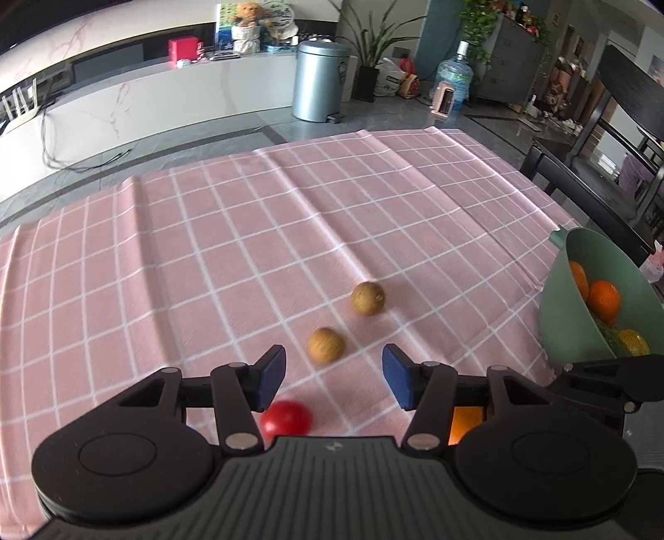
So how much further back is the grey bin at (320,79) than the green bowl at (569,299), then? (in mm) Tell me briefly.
Roughly 1047 mm farther from the camera.

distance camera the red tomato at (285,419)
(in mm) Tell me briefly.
Its depth is about 160 mm.

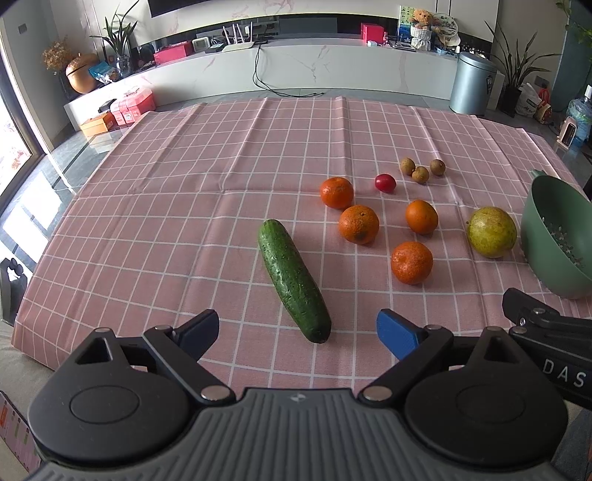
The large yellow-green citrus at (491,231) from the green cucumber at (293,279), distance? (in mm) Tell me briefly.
Straight line: 239 mm.

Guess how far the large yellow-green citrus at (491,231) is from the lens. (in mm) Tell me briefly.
Somewhere near 269 mm.

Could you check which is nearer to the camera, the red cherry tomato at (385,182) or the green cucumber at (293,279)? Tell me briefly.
That's the green cucumber.

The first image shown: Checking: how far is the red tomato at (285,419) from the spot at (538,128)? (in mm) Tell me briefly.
Just about 3840 mm.

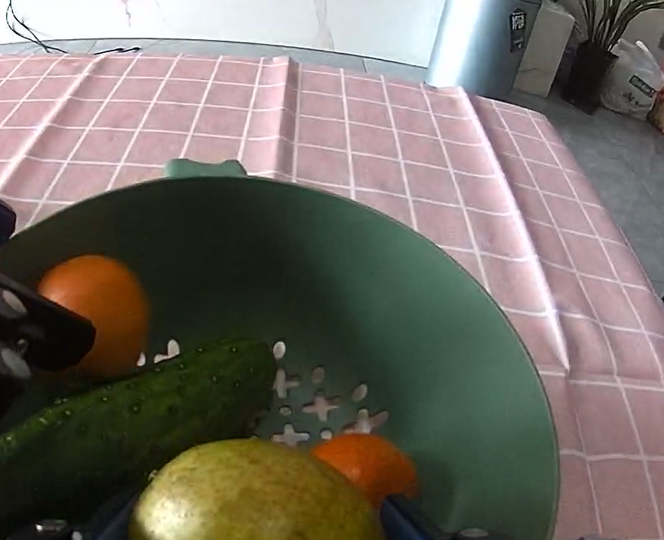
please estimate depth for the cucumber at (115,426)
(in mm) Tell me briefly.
The camera is 158 mm from the cucumber at (115,426).

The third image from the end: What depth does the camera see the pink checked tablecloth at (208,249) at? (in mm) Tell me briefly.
It's about 259 mm away.

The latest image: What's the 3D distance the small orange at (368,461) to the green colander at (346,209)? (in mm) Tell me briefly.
They're about 97 mm apart.

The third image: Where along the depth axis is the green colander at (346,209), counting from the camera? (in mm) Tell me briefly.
224 mm.

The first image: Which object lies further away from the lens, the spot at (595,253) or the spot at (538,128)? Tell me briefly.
The spot at (538,128) sits farther back.

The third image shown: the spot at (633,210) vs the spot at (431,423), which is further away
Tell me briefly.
I'd go with the spot at (633,210).

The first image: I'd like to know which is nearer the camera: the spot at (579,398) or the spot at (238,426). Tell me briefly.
The spot at (238,426) is nearer.

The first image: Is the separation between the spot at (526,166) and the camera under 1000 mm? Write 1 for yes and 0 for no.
1

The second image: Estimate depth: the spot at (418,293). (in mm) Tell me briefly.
Looks like 288 mm.

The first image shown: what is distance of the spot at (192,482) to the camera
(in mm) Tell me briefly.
Roughly 44 mm from the viewpoint.

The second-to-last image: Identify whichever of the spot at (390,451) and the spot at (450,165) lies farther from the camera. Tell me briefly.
It would be the spot at (450,165).

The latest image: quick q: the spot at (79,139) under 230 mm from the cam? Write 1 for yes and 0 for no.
0

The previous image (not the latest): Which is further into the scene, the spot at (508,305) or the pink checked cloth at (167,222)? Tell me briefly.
It would be the pink checked cloth at (167,222).

